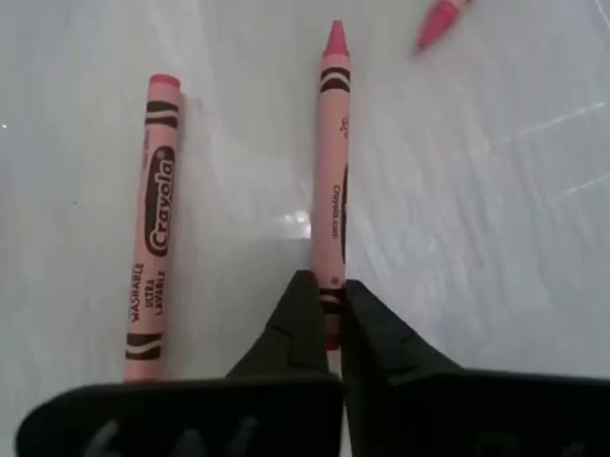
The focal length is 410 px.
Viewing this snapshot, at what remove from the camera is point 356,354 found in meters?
0.08

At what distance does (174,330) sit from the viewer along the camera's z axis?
10.4cm

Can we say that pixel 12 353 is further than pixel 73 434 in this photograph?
Yes

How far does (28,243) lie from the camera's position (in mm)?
101

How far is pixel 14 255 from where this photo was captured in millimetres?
101

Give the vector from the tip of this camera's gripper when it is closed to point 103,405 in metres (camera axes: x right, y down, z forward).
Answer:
(-0.023, -0.004, -0.075)

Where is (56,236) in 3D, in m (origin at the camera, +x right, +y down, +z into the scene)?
(-0.063, 0.002, 0.102)

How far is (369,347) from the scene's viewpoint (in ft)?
0.23

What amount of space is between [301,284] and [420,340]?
3.3cm

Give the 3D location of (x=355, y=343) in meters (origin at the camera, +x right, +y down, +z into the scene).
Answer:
(0.009, 0.022, 0.078)

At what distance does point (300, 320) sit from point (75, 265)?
0.205 ft

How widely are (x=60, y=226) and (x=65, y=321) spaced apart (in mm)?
24

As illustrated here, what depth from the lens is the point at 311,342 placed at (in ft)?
0.23

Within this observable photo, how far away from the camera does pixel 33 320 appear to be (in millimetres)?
99

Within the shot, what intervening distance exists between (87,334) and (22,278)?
22 mm

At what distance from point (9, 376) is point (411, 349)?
9.7cm

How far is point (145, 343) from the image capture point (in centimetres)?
9.8

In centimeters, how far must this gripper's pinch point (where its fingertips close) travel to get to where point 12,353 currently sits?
8.1

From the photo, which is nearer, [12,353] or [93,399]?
[93,399]

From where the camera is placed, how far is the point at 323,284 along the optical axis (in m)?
0.10

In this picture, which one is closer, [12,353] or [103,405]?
[103,405]

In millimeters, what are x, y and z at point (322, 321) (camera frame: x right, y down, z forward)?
(3, 18, 78)
